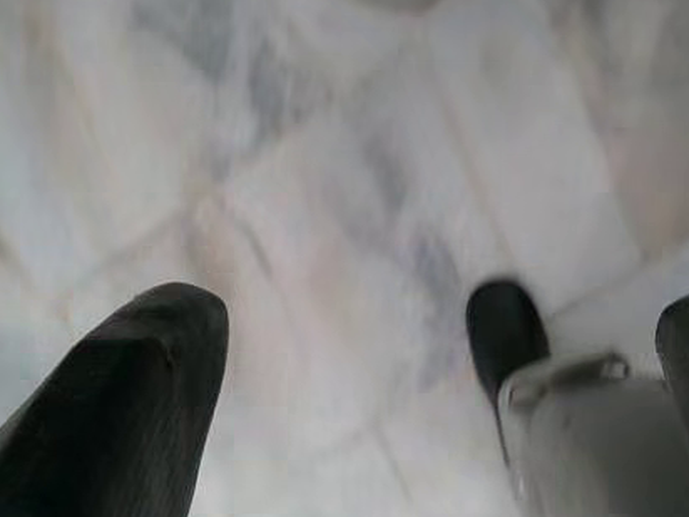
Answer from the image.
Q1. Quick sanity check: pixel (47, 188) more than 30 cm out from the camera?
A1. Yep.

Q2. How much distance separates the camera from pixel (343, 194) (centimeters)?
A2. 64.8 cm.

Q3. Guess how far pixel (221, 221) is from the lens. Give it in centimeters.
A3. 66.9 cm.

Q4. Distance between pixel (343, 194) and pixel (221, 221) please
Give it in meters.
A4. 0.123 m.

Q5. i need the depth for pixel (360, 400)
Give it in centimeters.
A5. 64.8 cm.

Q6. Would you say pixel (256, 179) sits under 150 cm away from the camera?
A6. Yep.

